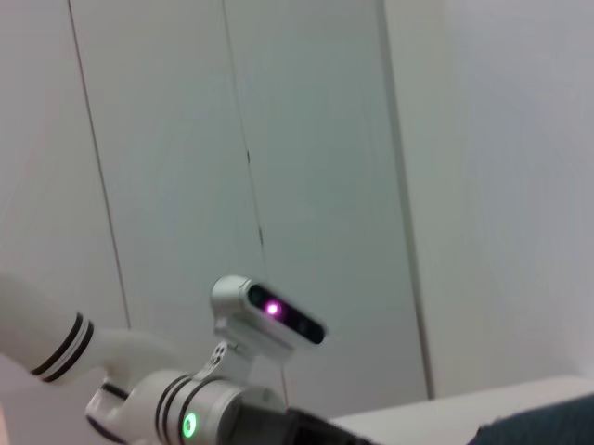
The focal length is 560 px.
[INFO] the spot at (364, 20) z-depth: 113 cm.
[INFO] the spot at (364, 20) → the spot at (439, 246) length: 47 cm.
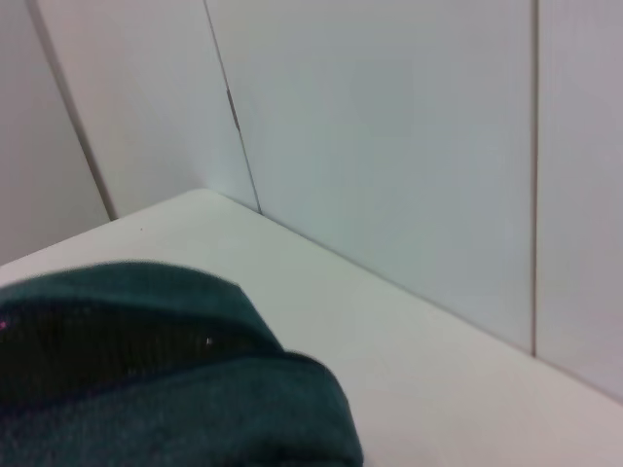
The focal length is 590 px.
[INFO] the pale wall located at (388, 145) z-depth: 43 cm.
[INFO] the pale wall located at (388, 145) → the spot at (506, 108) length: 11 cm.
